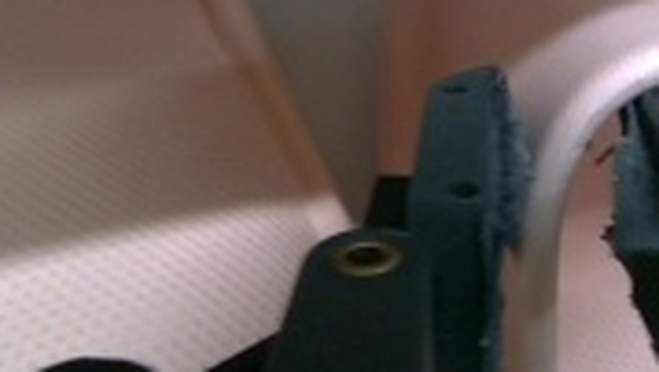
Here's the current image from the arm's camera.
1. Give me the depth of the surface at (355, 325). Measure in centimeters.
6.5 centimeters
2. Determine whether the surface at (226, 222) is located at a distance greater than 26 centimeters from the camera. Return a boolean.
false
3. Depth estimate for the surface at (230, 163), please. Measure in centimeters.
14.3 centimeters
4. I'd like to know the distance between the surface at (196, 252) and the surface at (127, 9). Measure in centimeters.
6.4 centimeters
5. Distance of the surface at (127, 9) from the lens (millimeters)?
168 millimeters
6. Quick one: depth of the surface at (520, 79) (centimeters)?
11.1 centimeters
